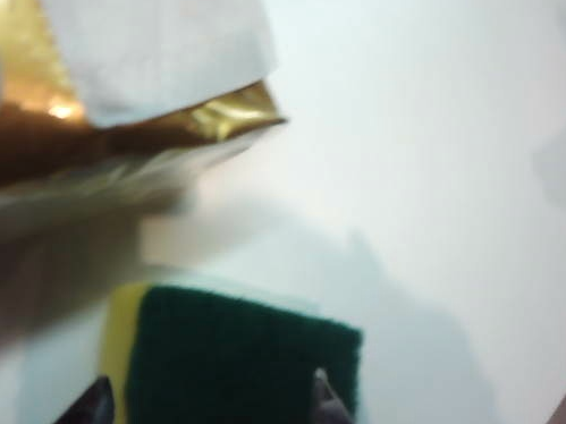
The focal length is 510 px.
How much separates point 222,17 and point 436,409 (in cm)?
17.1

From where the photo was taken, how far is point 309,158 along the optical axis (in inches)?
7.87

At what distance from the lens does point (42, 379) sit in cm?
12.7

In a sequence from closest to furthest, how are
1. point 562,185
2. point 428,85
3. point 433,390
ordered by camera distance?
point 433,390, point 428,85, point 562,185

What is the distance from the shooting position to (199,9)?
0.365ft

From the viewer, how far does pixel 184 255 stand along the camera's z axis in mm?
158

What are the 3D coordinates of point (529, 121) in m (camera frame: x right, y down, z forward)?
(0.150, -0.055, 0.322)

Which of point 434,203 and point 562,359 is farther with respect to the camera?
point 562,359

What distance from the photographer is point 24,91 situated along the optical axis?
0.078m

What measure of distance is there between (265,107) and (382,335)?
115mm

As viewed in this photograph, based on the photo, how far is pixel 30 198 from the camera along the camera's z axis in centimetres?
9.5

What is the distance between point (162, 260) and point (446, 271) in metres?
0.137

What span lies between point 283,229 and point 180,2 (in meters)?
0.094

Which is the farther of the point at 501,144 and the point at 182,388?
the point at 501,144

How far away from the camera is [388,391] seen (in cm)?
19.7

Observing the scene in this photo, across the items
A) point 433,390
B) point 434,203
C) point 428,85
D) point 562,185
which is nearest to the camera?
point 433,390

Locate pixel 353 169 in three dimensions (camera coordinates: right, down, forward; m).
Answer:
(0.029, -0.018, 0.214)

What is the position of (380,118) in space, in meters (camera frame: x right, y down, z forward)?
(0.044, -0.042, 0.233)

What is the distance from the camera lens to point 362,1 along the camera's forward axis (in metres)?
0.246

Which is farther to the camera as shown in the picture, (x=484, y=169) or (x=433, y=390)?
(x=484, y=169)

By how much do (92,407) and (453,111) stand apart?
23.8 centimetres

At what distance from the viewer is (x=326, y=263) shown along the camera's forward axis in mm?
192

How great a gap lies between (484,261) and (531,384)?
0.202ft
